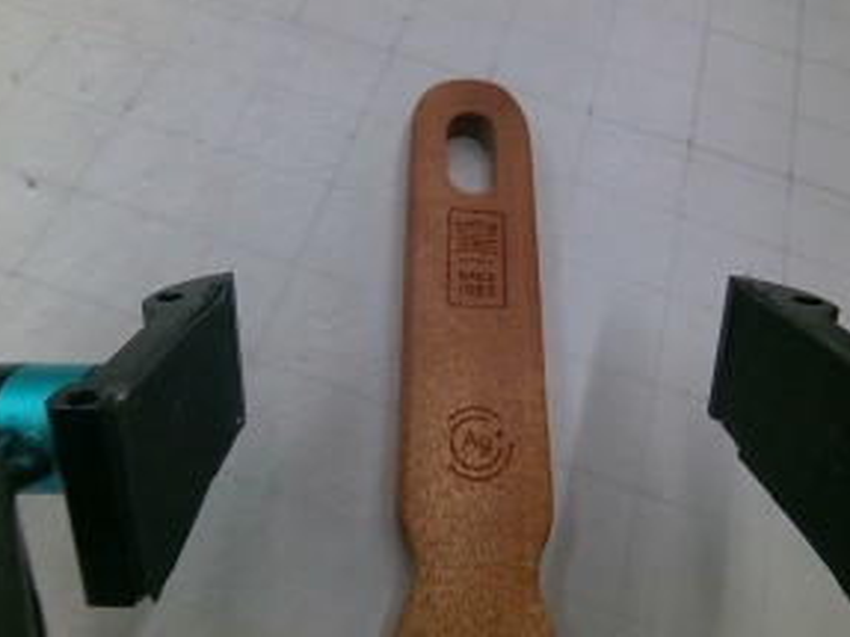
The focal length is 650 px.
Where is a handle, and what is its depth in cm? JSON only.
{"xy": [475, 490], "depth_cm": 10.3}
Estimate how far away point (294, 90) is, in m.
0.14
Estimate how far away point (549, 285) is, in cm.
12.8
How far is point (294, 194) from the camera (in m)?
0.13
